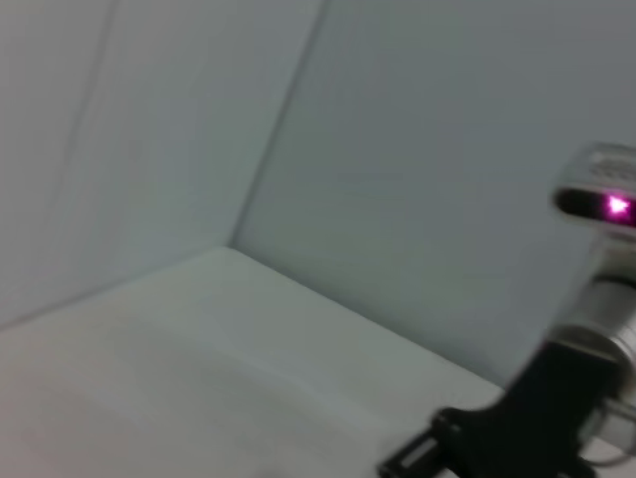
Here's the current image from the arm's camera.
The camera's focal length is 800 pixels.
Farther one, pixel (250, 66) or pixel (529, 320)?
Pixel (529, 320).

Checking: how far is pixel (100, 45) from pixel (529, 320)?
59.4 cm.

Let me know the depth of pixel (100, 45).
57.6 cm.

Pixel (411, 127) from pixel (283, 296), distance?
25.0 cm.

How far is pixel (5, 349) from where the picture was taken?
62.7 cm.

